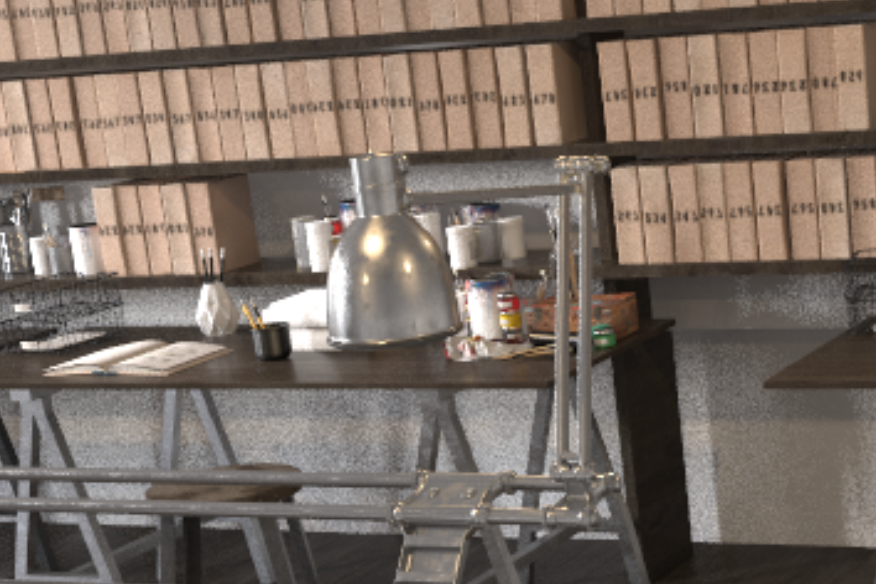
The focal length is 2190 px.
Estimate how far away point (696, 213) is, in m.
4.95
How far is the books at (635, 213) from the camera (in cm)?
503.8
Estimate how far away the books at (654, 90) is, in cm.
492.9
